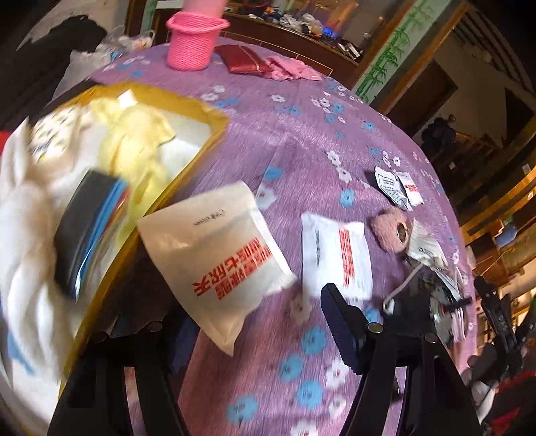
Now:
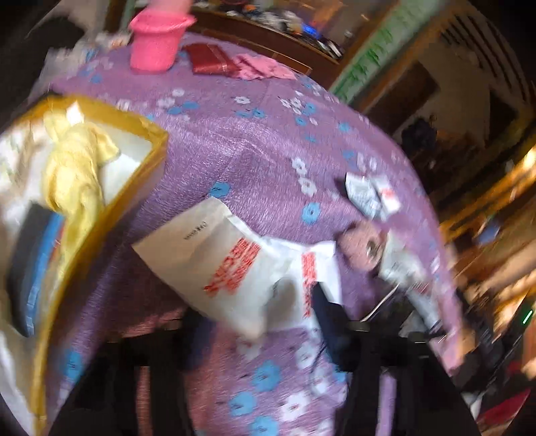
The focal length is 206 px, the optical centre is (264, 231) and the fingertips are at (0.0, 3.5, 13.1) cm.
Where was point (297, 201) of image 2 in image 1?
[336, 186]
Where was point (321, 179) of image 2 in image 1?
[353, 170]
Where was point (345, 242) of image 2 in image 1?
[377, 224]
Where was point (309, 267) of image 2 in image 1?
[345, 242]
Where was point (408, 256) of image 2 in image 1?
[432, 243]
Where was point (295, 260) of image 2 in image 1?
[334, 234]
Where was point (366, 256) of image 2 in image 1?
[395, 238]
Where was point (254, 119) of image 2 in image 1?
[292, 115]
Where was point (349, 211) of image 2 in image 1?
[379, 199]
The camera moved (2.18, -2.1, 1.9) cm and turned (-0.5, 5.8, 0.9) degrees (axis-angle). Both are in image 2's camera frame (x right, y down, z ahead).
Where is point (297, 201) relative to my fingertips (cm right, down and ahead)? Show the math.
In image 1: (336, 186)
Lens distortion: too large to triangulate
Depth ≈ 18.7 cm
Right of the camera = (x − centre x) × depth / focal length = (297 − 264) × 18.7 / 206 = 3.0 cm
Down from the camera = (y − centre y) × depth / focal length = (201 − 231) × 18.7 / 206 = -2.7 cm
From the fingertips = (right, down, depth) − fingertips = (3.0, -2.7, 18.7) − (0.0, 3.5, 13.1) = (3.0, -6.2, 5.6) cm
Between the fingers? no
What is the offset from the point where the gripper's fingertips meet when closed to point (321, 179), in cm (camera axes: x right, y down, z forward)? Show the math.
In image 1: (353, 170)
Lens distortion: too large to triangulate
Depth ≈ 23.6 cm
Right of the camera ≈ 6.9 cm
Down from the camera ≈ -6.2 cm
From the fingertips = (right, down, depth) − fingertips = (6.9, -6.2, 23.6) − (0.0, 3.5, 13.1) = (6.9, -9.7, 10.5) cm
Between the fingers? no
